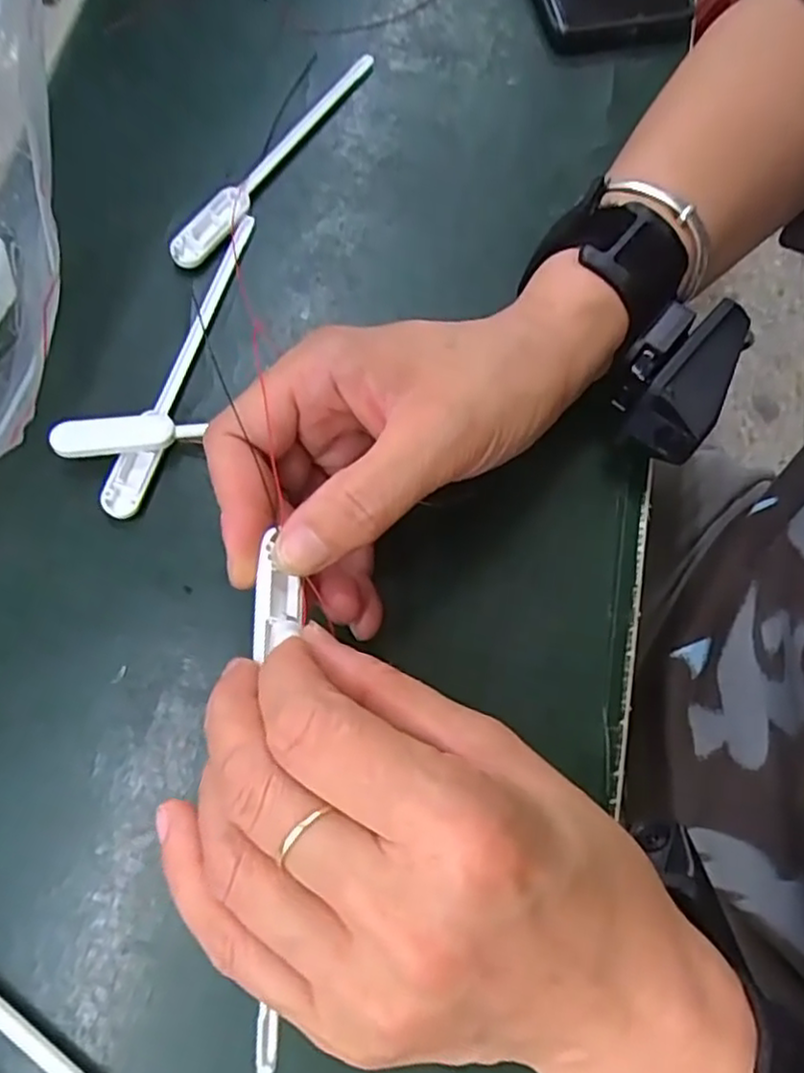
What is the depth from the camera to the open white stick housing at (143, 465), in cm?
28.2
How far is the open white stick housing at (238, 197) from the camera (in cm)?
31.6
